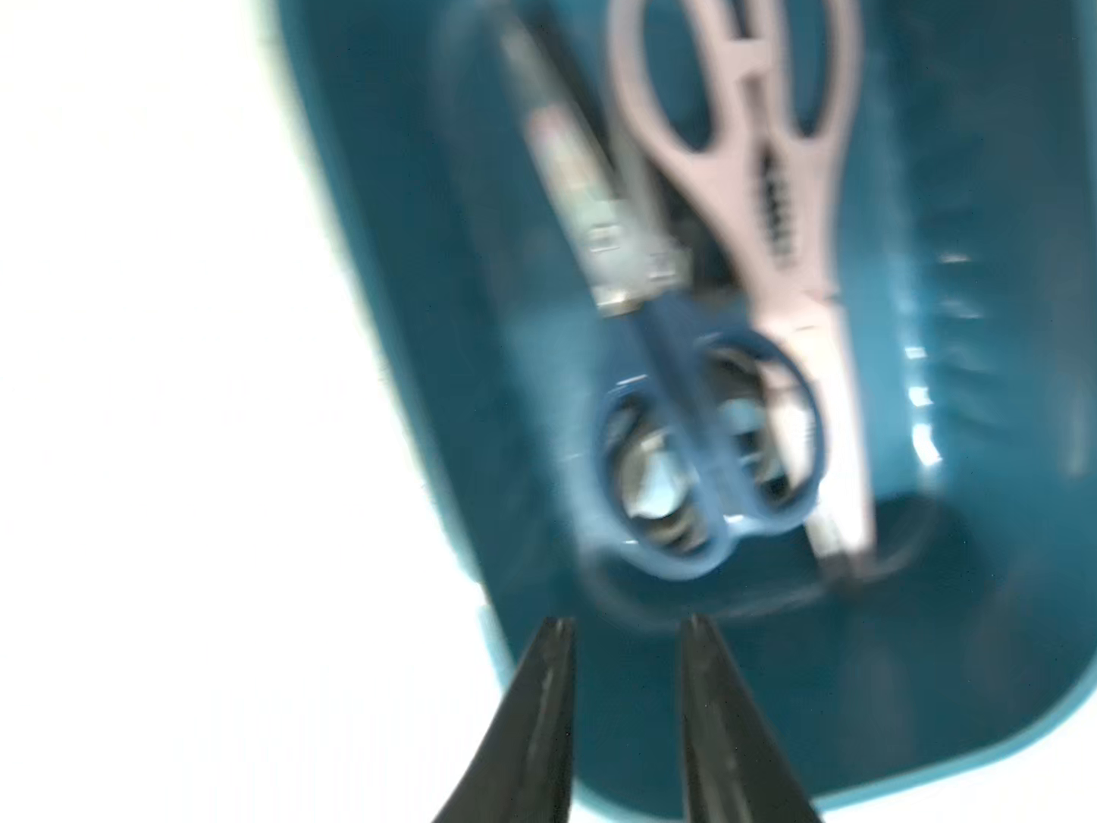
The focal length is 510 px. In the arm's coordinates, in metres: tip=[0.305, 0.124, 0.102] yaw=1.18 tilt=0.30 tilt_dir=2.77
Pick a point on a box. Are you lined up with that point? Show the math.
Box: pixel (1048, 464)
Going straight down, the gripper lands at: (616, 489)
Offset right in the image: about 0.121 m
Offset up in the image: about 0.016 m
Image right, in the arm's axes = (cos(yaw), sin(yaw)) = (cos(1.18), sin(1.18)) = (0.381, 0.925)
Image up, in the arm's axes = (-sin(yaw), cos(yaw)) = (-0.925, 0.381)
Move = offset right * image right + offset up * image up = 0.121 * (0.381, 0.925) + 0.016 * (-0.925, 0.381) = (0.031, 0.118) m
New position = tip + move = (0.305, 0.124) + (0.031, 0.118) = (0.336, 0.242) m
Distance to move = sqrt(0.031^2 + 0.118^2) = 0.122 m
Lined up (within 0.02 m)? 0.122 >= 0.02, so no
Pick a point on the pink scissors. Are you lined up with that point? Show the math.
Pink scissors: pixel (756, 229)
Going straight down, the gripper lands at: (616, 489)
Offset right in the image: about 0.042 m
Offset up in the image: about 0.077 m
Image right, in the arm's axes = (cos(yaw), sin(yaw)) = (cos(1.18), sin(1.18)) = (0.381, 0.925)
Image up, in the arm's axes = (-sin(yaw), cos(yaw)) = (-0.925, 0.381)
Move = offset right * image right + offset up * image up = 0.042 * (0.381, 0.925) + 0.077 * (-0.925, 0.381) = (-0.055, 0.068) m
New position = tip + move = (0.305, 0.124) + (-0.055, 0.068) = (0.250, 0.192) m
Distance to move = sqrt((-0.055)^2 + 0.068^2) = 0.087 m
Lined up (within 0.02 m)? 0.087 >= 0.02, so no
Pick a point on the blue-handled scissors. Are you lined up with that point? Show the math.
Blue-handled scissors: pixel (703, 457)
Going straight down, the gripper lands at: (616, 489)
Offset right in the image: about 0.027 m
Offset up in the image: about 0.014 m
Image right, in the arm's axes = (cos(yaw), sin(yaw)) = (cos(1.18), sin(1.18)) = (0.381, 0.925)
Image up, in the arm's axes = (-sin(yaw), cos(yaw)) = (-0.925, 0.381)
Move = offset right * image right + offset up * image up = 0.027 * (0.381, 0.925) + 0.014 * (-0.925, 0.381) = (-0.003, 0.030) m
New position = tip + move = (0.305, 0.124) + (-0.003, 0.030) = (0.302, 0.154) m
Distance to move = sqrt((-0.003)^2 + 0.030^2) = 0.030 m
Lined up (within 0.02 m)? 0.030 >= 0.02, so no
